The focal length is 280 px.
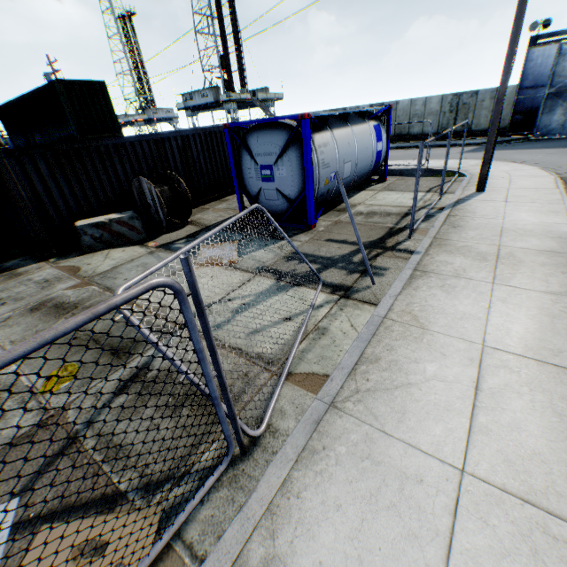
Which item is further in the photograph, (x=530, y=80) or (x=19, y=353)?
(x=530, y=80)

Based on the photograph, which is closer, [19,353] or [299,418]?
[19,353]

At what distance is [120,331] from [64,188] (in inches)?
251

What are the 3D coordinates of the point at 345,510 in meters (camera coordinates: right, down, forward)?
(0.52, 1.92, 2.40)

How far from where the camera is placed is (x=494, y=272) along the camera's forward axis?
212 inches

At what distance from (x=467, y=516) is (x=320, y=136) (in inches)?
336

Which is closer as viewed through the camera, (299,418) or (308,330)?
(299,418)

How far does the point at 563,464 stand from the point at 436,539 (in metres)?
1.42

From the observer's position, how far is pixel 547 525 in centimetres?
219

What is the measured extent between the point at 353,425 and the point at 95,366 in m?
3.82

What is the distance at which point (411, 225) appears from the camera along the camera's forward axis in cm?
698

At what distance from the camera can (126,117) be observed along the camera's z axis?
65.4m

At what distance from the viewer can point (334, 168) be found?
29.2 ft

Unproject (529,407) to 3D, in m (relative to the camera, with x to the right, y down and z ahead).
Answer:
(2.61, 1.32, 3.01)

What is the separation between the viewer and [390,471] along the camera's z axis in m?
2.62

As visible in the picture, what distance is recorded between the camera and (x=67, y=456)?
308cm

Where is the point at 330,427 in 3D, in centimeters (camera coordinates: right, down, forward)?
(51, 155, 305)

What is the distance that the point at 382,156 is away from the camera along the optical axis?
1216 centimetres

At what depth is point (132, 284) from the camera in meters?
2.71

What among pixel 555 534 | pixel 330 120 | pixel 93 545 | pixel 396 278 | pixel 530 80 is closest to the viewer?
pixel 555 534

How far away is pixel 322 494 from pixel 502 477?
5.20 ft

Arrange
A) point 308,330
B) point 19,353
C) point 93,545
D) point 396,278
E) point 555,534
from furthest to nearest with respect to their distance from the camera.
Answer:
point 396,278 > point 308,330 > point 93,545 > point 555,534 > point 19,353

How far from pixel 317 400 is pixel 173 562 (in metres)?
1.89
